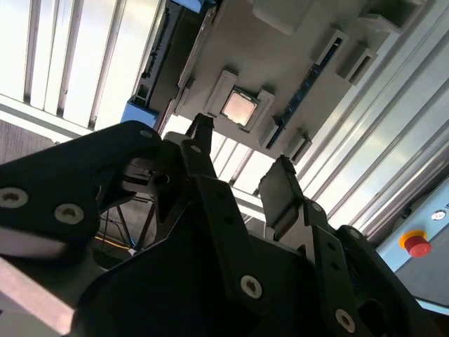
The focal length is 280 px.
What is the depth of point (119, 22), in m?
0.292
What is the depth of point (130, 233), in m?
1.596
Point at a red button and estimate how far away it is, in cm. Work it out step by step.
Location: (418, 247)
Endpoints: (408, 252), (426, 240)
Size in pixels = √((426 − 408)² + (252 − 240)²) = 22 px
Actual size ≈ 2.7 cm
Distance from the camera = focal length × actual size / size in pixels = 280 × 2.7 / 22 = 34.4 cm
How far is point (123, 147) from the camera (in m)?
0.093
